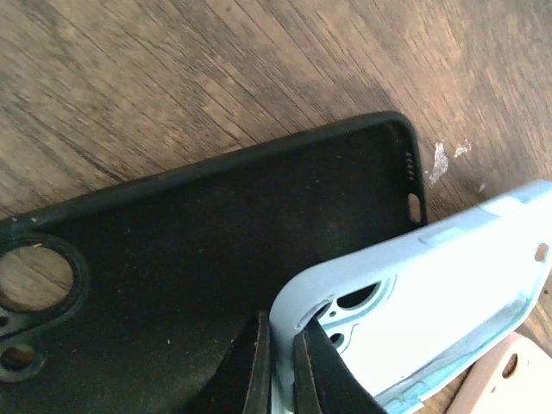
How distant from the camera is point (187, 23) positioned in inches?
3.40

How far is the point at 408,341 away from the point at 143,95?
123mm

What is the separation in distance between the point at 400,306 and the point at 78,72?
4.68 inches

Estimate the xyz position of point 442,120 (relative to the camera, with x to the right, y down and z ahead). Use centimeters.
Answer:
(6.5, -3.6, 13.4)

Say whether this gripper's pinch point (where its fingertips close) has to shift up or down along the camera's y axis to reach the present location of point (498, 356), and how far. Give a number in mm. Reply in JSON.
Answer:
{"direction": "down", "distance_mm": 43}

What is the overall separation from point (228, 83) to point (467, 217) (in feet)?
0.30

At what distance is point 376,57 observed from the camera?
11.4 cm

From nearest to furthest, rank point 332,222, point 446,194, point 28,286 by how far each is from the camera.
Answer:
point 28,286 → point 332,222 → point 446,194

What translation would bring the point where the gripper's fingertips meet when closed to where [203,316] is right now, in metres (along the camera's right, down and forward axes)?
(-0.023, -0.004, 0.003)

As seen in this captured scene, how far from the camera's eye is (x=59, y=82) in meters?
0.08

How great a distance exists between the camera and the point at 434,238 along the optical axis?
0.11 m

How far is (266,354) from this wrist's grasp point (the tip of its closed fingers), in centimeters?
2.4

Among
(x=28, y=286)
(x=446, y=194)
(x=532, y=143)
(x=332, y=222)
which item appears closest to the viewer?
(x=28, y=286)

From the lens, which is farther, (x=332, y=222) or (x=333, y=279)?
(x=332, y=222)

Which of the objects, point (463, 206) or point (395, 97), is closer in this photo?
point (395, 97)

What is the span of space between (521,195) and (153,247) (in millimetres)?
134

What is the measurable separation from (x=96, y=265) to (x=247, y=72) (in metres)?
0.07

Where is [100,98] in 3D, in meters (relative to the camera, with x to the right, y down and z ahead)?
(-0.043, -0.027, 0.081)

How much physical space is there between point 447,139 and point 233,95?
0.301ft

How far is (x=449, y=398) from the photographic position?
0.17m

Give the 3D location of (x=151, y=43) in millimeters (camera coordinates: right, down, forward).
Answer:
(-32, -41, 83)

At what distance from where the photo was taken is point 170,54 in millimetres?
86

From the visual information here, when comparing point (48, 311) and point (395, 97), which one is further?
point (395, 97)

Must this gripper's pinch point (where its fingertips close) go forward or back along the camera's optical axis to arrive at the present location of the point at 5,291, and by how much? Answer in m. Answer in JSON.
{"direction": "back", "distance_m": 0.017}

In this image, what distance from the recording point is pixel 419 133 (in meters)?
0.13

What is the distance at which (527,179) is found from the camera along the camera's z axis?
0.554 ft

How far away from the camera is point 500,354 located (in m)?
0.18
